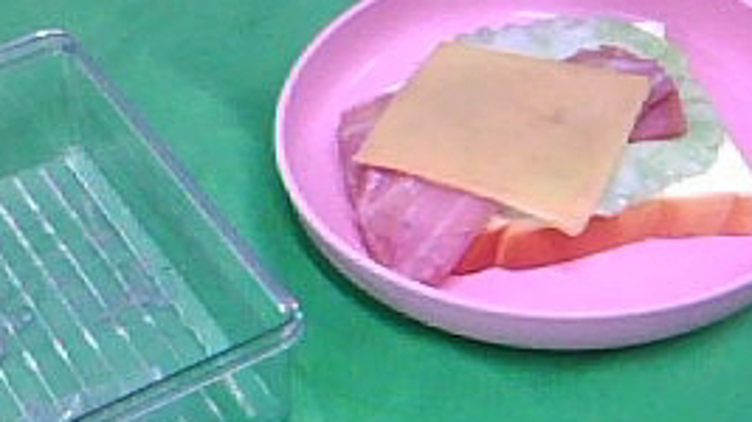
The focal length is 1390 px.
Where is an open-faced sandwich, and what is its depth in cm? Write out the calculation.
Pixel: (553, 139)
Edge pixels: (346, 173), (716, 115)
Span in pixels = √((716 − 346)² + (173 − 115)²) = 375 px
Real span ≈ 13.8 cm
Depth = focal length × real span ÷ span in pixels = 1390 × 13.8 ÷ 375 = 51.2 cm
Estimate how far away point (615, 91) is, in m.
0.52
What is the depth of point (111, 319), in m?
0.50
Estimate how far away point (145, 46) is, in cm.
60.7
